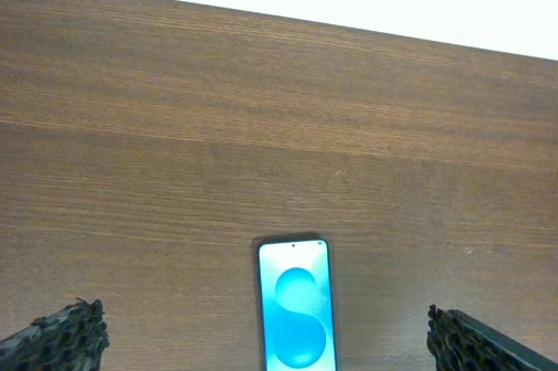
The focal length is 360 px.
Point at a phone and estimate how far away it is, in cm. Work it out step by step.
Pixel: (294, 260)
Edge pixels: (262, 319), (333, 315)
Span in the image = sqrt((333 - 262)**2 + (319 - 315)**2) = 71 px
Physical span ~ 7.4 cm
Distance from the camera = focal length * physical span / span in the image = 360 * 7.4 / 71 = 37.5 cm
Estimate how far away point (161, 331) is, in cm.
35.1
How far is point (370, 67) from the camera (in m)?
0.415
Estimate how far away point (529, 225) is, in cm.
44.0
